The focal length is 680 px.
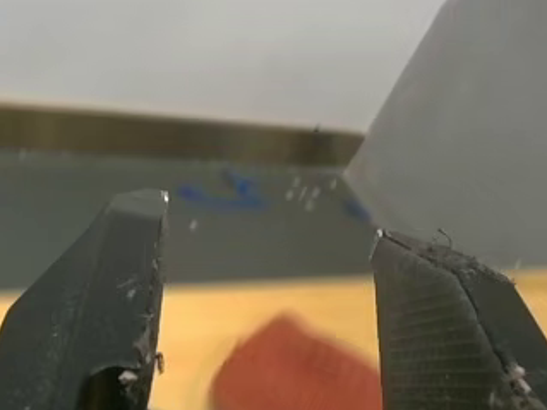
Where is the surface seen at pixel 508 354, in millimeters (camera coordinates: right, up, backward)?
(23, -15, -68)

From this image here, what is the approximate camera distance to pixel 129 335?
0.210 ft

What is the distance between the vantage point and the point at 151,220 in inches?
3.22

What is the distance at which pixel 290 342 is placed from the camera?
0.866 ft

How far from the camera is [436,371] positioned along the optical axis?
7.7 centimetres

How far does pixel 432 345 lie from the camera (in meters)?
0.079

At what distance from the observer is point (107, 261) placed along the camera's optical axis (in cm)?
7.3

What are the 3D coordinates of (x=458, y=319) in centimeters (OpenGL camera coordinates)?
(2.0, -1.3, -7.5)

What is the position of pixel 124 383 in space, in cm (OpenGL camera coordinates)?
(-1.4, -1.6, -6.1)

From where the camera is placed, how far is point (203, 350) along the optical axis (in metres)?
0.255

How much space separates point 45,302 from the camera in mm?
67

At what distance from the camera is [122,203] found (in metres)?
0.084
